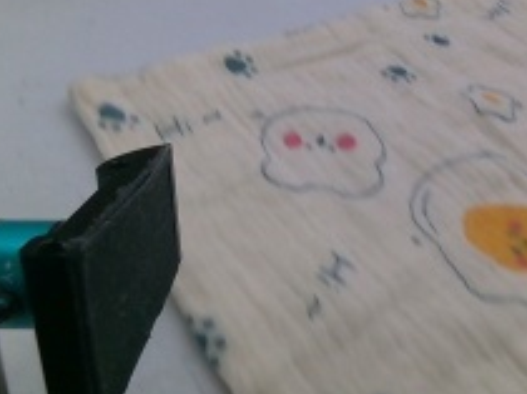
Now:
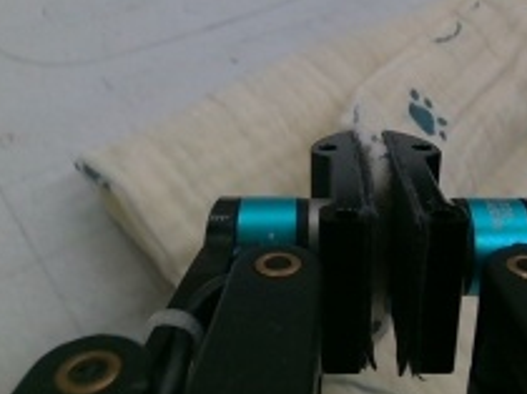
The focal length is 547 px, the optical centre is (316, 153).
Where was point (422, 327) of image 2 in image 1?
on the gripper
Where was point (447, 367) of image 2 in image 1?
on the gripper
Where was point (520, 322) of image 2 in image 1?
on the gripper
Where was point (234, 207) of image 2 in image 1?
on the gripper
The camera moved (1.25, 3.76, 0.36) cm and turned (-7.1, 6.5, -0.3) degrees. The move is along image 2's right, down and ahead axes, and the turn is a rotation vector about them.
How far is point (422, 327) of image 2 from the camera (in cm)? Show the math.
Same point in image 1: it moves with the camera, so can't triangulate
Depth ≈ 8.1 cm
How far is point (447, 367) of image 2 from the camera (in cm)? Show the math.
Same point in image 1: it moves with the camera, so can't triangulate
Depth ≈ 8.3 cm
